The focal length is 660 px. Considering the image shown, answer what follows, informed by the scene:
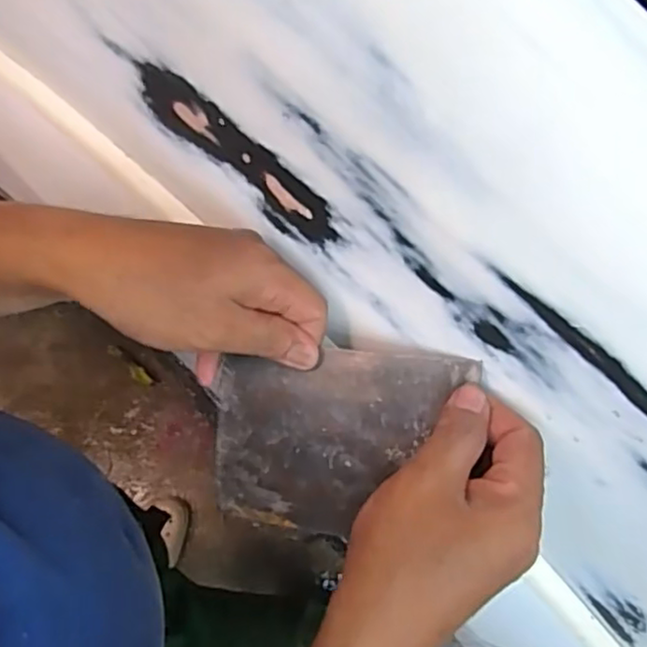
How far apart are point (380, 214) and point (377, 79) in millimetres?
62

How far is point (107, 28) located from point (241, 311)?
0.169 meters

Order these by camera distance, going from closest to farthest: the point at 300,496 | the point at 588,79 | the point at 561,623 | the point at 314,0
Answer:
the point at 588,79 → the point at 314,0 → the point at 300,496 → the point at 561,623

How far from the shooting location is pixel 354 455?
346 mm

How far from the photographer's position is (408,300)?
0.333m

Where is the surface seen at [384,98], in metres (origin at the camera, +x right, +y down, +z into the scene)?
(0.025, -0.093, 0.275)

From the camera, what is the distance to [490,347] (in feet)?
1.041

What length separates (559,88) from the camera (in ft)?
0.799

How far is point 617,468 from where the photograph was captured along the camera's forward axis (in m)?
0.316

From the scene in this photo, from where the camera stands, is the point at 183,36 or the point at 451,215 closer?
the point at 451,215

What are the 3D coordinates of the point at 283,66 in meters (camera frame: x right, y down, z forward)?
(-0.018, -0.113, 0.292)

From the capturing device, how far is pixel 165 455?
1420mm

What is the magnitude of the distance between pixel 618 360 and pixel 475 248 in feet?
0.249

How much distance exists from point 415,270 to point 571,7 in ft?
0.415

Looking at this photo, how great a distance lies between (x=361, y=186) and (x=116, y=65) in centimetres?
16.4

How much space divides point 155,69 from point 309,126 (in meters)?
0.100

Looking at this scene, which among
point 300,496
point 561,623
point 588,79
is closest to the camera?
point 588,79

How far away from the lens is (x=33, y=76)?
0.427 m

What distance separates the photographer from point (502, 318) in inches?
11.82

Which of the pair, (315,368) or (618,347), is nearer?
(618,347)

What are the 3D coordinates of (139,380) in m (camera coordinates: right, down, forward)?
(-0.410, 0.126, 1.476)

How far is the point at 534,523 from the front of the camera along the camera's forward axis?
284mm

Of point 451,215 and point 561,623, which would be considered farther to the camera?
point 561,623
